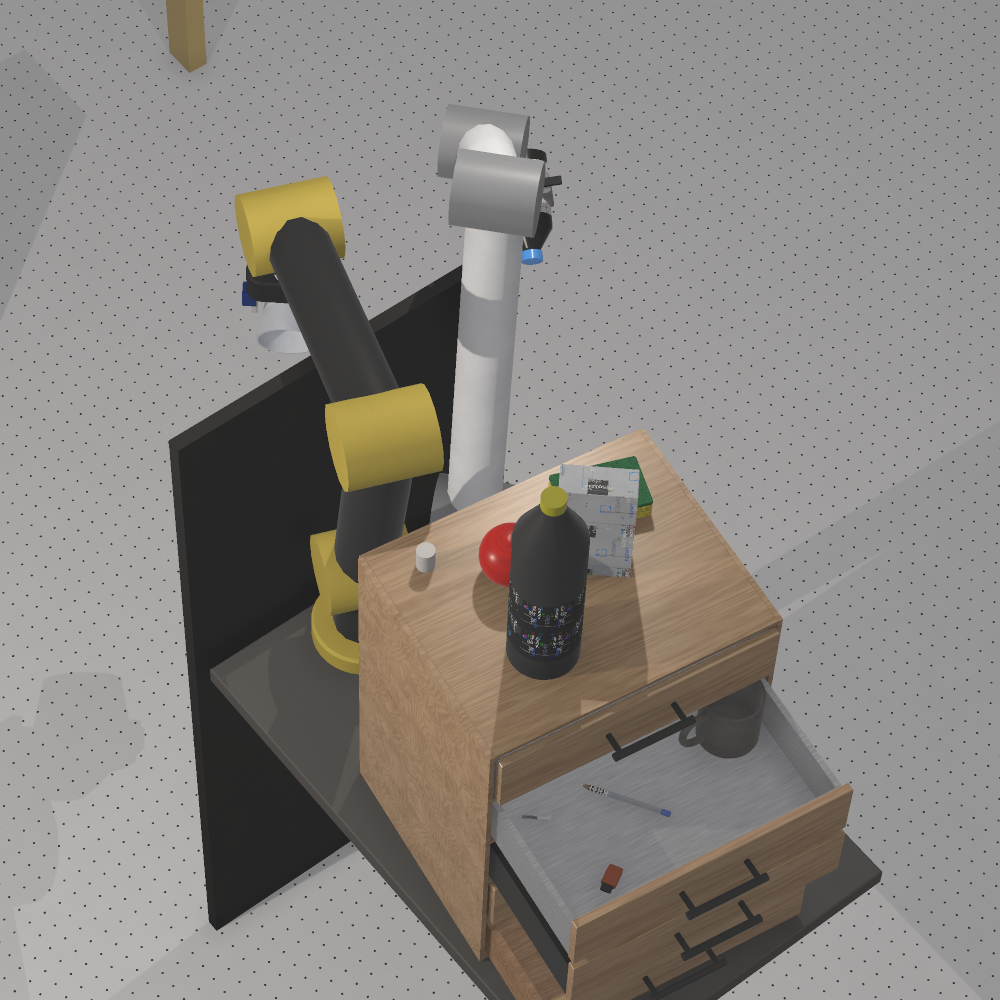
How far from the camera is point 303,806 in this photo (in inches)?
204.94

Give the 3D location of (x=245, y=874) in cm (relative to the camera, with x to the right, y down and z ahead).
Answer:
(-38.2, 56.2, 523.5)

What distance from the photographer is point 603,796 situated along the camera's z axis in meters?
4.227

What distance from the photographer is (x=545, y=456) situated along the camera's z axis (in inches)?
229.66

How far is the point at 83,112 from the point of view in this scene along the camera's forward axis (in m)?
6.239

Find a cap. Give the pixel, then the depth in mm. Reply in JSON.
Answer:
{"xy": [425, 557], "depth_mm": 4146}

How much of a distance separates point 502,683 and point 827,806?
41.7cm

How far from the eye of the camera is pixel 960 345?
599.3cm

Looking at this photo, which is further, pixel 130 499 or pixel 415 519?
pixel 130 499

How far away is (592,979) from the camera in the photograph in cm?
415.4

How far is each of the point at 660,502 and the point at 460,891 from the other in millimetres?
564

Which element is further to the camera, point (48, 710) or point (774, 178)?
point (774, 178)

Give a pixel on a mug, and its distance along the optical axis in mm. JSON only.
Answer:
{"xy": [729, 723], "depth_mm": 4195}

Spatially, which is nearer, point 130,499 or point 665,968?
point 665,968

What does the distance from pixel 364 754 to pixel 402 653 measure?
39.1cm

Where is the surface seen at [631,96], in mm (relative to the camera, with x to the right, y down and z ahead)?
(238, -729, 6298)

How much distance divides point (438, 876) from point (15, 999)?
1051mm

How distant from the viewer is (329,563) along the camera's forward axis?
4525 mm

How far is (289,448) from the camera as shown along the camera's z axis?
14.617 ft
